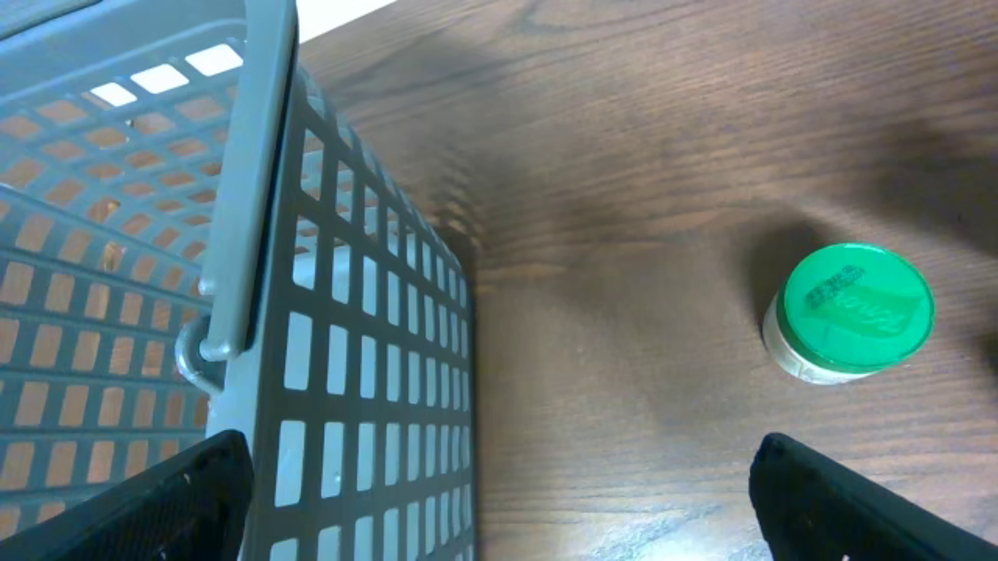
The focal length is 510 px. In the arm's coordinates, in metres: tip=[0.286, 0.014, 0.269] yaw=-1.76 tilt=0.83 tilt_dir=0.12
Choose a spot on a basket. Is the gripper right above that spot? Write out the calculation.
Basket: pixel (212, 225)
Where the gripper would land: (628, 452)
Offset right in the picture: about -0.079 m
Offset up in the picture: about 0.058 m
Picture right, in the arm's axes = (cos(yaw), sin(yaw)) = (cos(-1.76), sin(-1.76)) = (-0.188, -0.982)
Picture up, in the arm's axes = (-sin(yaw), cos(yaw)) = (0.982, -0.188)
Move = offset right * picture right + offset up * picture up = -0.079 * (-0.188, -0.982) + 0.058 * (0.982, -0.188) = (0.072, 0.067) m
Target = tip + move = (0.286, 0.014) + (0.072, 0.067) = (0.358, 0.081) m
Length of the move = sqrt(0.072^2 + 0.067^2) = 0.098 m
Lined up (within 0.02 m)? 0.098 >= 0.02, so no
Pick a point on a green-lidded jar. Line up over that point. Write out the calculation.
Green-lidded jar: pixel (850, 317)
Where the gripper would land: (628, 452)
Offset right in the picture: about 0.121 m
Offset up in the picture: about 0.064 m
Picture right, in the arm's axes = (cos(yaw), sin(yaw)) = (cos(-1.76), sin(-1.76)) = (-0.188, -0.982)
Picture up, in the arm's axes = (-sin(yaw), cos(yaw)) = (0.982, -0.188)
Move = offset right * picture right + offset up * picture up = 0.121 * (-0.188, -0.982) + 0.064 * (0.982, -0.188) = (0.040, -0.131) m
Target = tip + move = (0.286, 0.014) + (0.040, -0.131) = (0.326, -0.117) m
Length of the move = sqrt(0.040^2 + (-0.131)^2) = 0.137 m
Already lined up (within 0.02 m)? 0.137 >= 0.02, so no
